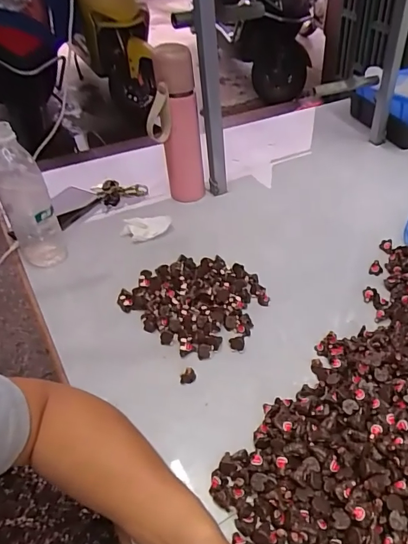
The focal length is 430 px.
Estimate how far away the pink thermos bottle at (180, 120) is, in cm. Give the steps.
Opposite edges: (170, 43), (187, 202)
Real span ≈ 29.0 cm
Apparent span = √((187 − 170)² + (202 − 43)²) = 160 px
Depth = focal length × real span / apparent span = 430 × 29.0 / 160 = 77.9 cm
